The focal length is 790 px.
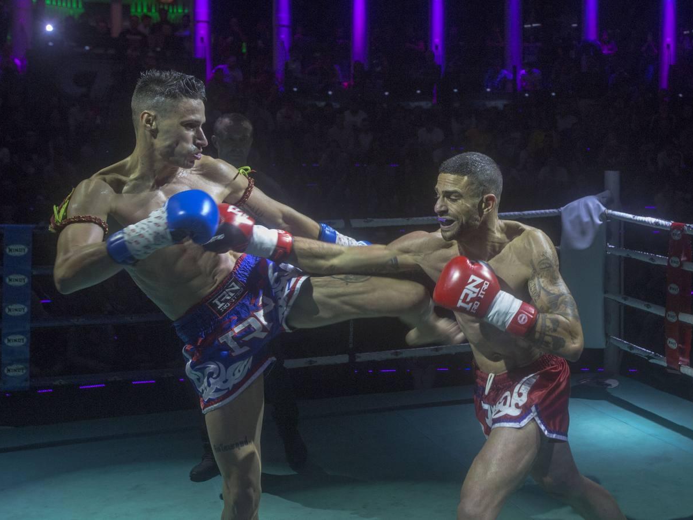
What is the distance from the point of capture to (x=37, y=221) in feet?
19.5

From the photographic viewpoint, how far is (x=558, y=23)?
1721 centimetres

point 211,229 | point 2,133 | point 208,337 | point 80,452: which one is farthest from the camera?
point 2,133

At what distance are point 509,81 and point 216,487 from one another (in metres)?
10.0

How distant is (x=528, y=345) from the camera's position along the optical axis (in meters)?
2.47

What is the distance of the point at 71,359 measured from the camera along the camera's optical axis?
480 centimetres

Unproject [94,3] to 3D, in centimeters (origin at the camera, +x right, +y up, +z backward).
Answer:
(-610, 620, -1905)

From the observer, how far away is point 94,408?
4.62m

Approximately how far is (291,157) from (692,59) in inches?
321

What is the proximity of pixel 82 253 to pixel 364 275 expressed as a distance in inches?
35.7

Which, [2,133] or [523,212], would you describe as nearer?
[523,212]

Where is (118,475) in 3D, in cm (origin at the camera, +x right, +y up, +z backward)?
(-106, -101, -368)

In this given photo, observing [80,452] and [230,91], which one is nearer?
[80,452]

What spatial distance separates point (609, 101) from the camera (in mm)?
10572

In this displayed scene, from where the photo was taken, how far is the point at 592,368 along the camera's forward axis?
17.7 feet

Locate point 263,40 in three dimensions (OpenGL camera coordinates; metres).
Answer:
(-1.70, 4.48, -16.05)

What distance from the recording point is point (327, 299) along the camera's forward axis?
8.55 ft

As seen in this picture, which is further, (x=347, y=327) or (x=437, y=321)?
(x=347, y=327)

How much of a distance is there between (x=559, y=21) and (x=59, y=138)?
1456 cm

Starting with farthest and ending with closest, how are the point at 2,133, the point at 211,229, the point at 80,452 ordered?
1. the point at 2,133
2. the point at 80,452
3. the point at 211,229

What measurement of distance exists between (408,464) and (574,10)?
19.3 metres

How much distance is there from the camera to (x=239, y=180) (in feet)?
9.49

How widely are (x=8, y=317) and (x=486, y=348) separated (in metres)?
2.76
